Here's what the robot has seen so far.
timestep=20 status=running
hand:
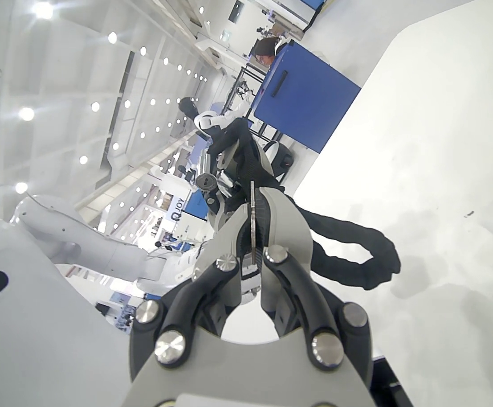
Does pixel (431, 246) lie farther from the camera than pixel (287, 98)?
No
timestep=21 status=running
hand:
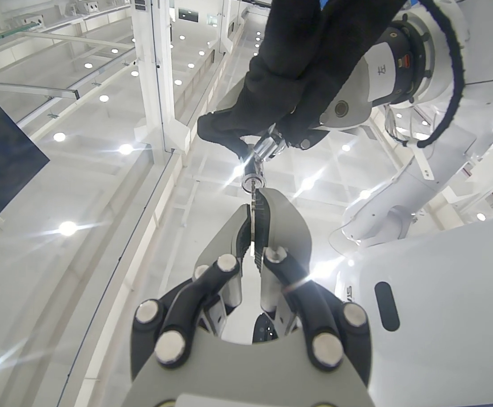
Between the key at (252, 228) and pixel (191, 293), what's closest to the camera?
Pixel (191, 293)
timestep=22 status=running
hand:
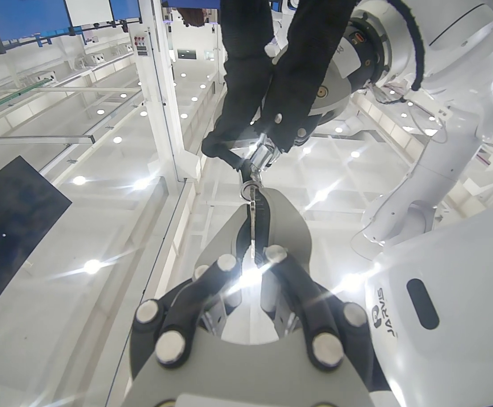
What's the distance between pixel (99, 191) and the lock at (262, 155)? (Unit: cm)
About 491.7 centimeters
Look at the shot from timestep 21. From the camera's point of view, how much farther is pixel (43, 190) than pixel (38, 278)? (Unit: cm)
About 52.2 centimeters
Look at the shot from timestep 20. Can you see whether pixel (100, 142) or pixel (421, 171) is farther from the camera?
Pixel (100, 142)
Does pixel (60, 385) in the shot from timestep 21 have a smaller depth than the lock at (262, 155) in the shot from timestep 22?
No
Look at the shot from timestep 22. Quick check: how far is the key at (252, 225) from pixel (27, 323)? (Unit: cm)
About 426.6 centimeters
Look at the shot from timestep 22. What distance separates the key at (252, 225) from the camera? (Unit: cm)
About 11.2 centimeters
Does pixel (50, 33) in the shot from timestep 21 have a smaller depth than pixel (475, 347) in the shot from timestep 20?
No
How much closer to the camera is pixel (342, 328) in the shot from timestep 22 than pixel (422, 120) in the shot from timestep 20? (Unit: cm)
32.0 centimeters
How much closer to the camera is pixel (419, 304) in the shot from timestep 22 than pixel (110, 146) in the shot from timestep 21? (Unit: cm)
389.4 centimeters
